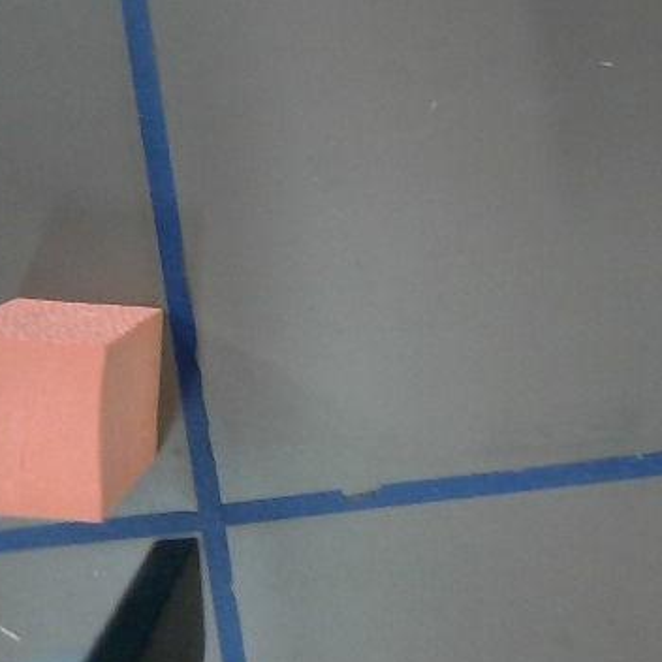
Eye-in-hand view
Straight-line range from the fingertips to the soft orange foam cube: 17.7 cm.
